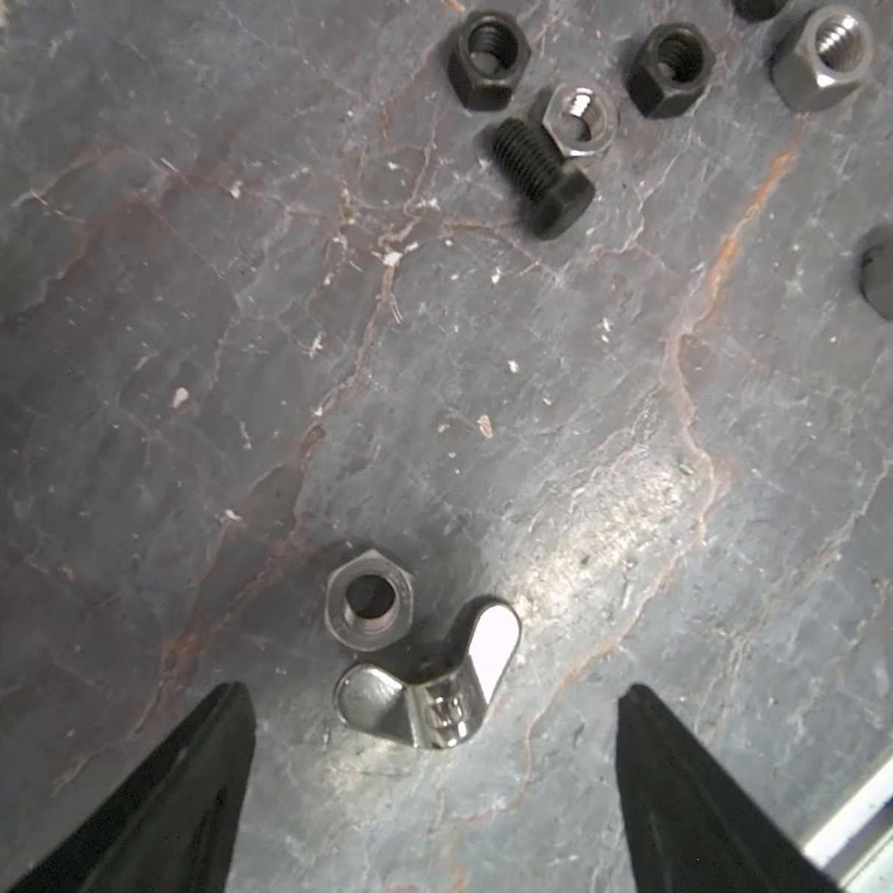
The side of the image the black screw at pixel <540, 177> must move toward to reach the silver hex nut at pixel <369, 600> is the left.
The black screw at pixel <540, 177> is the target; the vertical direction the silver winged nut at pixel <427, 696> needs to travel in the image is up.
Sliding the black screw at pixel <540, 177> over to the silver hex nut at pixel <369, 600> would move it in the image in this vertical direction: down.
